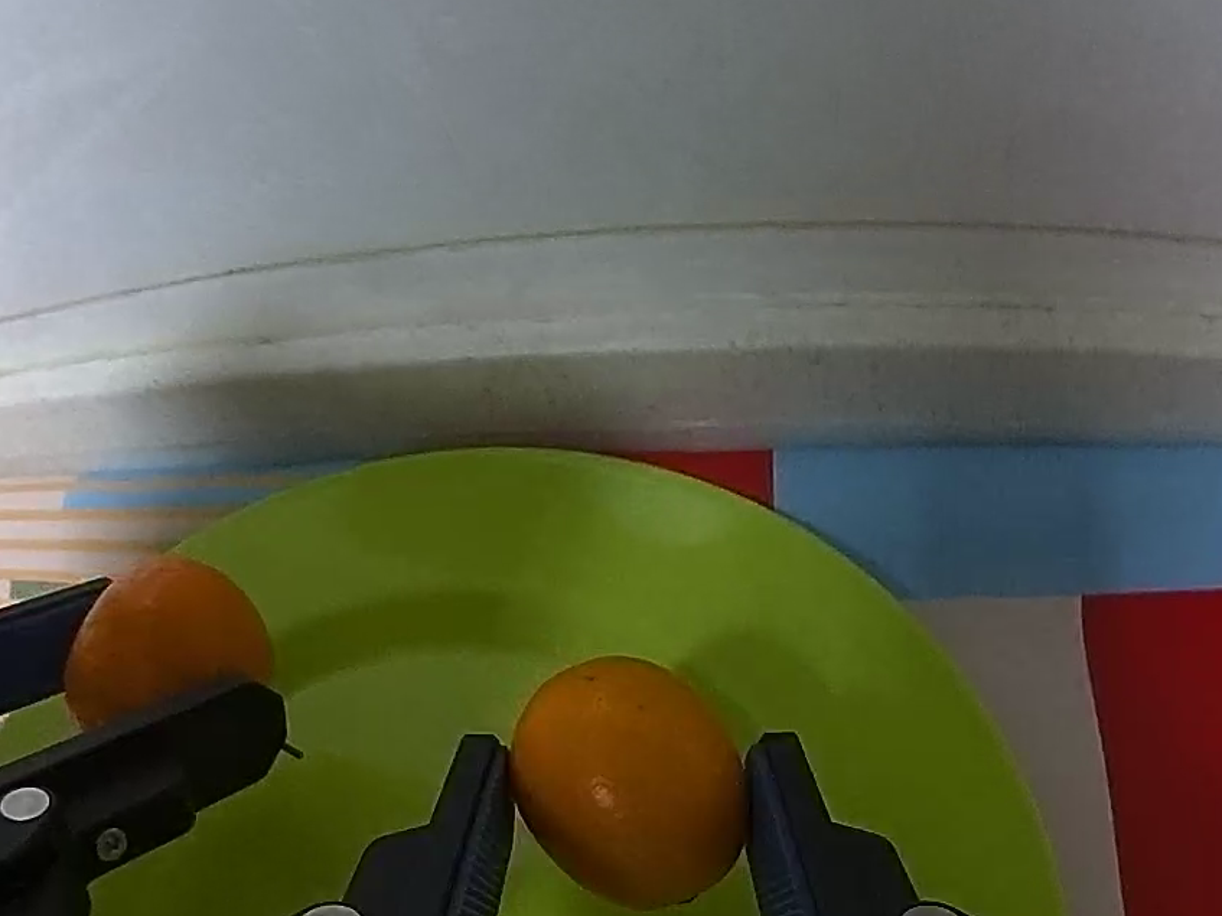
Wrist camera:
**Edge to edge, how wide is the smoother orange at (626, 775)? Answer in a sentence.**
A gripper closing on the smoother orange at (626, 775) needs an opening of about 34 millimeters.

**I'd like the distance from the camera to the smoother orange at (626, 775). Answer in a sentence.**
Relative to the camera, the smoother orange at (626, 775) sits at a depth of 107 millimeters.

